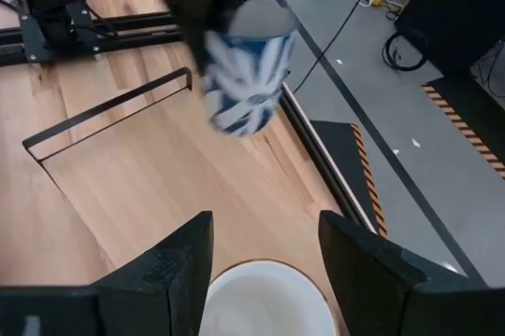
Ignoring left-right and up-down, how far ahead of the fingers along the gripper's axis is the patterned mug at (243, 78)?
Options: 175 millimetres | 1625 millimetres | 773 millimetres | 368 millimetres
175 millimetres
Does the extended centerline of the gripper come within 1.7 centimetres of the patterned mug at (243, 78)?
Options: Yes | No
No
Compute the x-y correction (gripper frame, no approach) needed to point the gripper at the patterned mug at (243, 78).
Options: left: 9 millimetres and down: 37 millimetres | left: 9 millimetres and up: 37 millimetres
left: 9 millimetres and up: 37 millimetres
